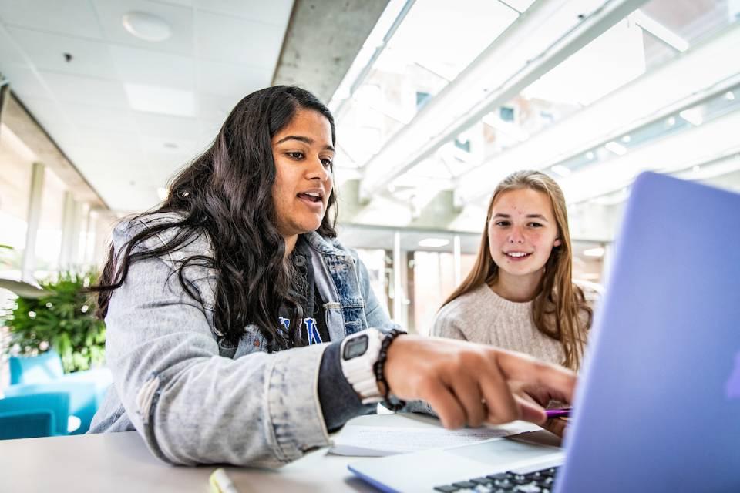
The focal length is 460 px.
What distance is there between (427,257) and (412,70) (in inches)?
182

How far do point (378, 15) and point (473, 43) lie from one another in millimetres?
834

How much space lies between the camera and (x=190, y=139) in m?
5.27

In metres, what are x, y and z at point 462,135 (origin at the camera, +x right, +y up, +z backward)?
(0.95, 1.15, -4.79)

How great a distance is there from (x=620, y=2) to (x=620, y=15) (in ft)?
0.33

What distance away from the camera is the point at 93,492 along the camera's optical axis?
1.76ft

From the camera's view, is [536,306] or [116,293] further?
[536,306]

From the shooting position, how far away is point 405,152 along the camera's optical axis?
18.6ft

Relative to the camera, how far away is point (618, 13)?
103 inches

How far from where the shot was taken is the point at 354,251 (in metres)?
1.47

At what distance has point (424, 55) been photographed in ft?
12.7

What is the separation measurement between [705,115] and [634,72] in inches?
60.8

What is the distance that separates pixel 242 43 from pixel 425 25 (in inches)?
53.7

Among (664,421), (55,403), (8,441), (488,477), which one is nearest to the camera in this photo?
(664,421)

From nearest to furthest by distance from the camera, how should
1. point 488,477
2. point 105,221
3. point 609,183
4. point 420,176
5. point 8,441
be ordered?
point 488,477
point 8,441
point 609,183
point 420,176
point 105,221

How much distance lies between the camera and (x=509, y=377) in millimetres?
471

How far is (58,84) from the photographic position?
404cm

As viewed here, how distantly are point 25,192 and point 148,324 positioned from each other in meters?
6.86

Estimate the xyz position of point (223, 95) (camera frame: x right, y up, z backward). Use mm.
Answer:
(-1325, 1367, -4203)

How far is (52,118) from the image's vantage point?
4.75m

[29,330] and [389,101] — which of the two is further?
[389,101]

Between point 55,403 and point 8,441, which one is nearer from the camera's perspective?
point 8,441

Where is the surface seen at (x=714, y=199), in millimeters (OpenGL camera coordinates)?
(251, 34, -337)
